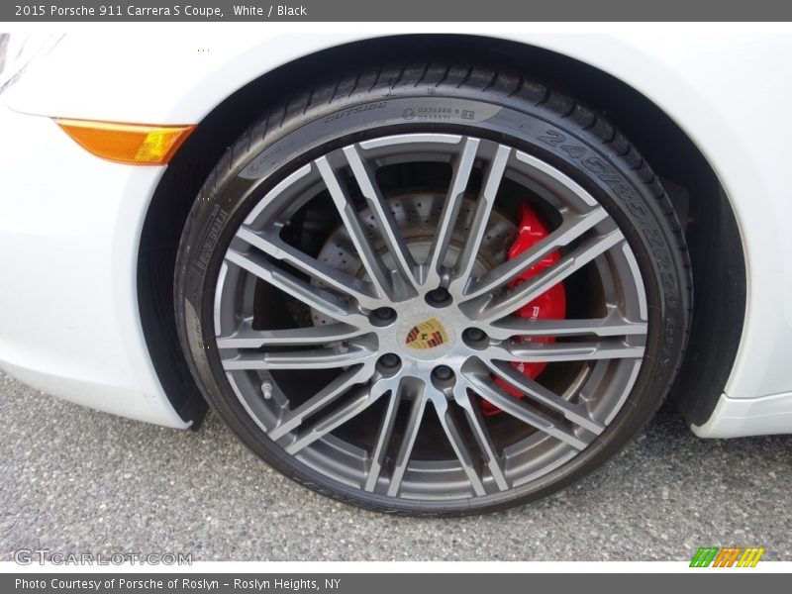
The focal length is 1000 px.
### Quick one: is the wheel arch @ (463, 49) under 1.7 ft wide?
Nope

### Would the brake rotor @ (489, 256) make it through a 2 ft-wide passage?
Yep

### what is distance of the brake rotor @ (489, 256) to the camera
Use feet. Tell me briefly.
Maybe 4.5 ft.

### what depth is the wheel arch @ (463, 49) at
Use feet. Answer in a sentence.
It's 4.0 ft away.

